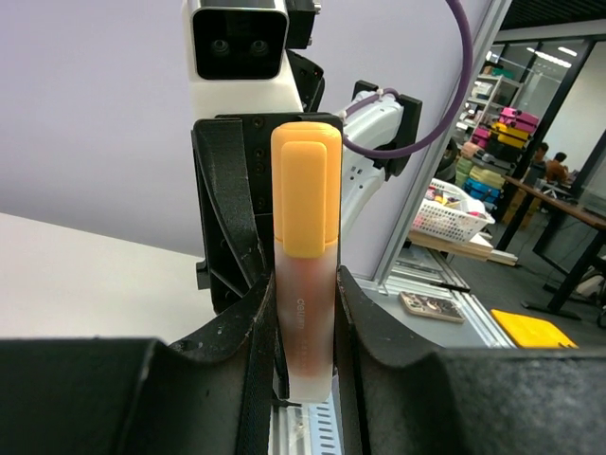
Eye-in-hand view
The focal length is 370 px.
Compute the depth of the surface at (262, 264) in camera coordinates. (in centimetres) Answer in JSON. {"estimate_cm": 16.2}
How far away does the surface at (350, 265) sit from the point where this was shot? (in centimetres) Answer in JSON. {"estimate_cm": 87.8}
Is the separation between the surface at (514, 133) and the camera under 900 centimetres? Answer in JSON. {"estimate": true}
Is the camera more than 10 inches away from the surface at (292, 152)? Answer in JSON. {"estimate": false}
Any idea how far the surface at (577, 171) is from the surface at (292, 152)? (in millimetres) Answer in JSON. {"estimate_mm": 5348}
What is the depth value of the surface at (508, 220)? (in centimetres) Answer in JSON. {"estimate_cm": 429.4}
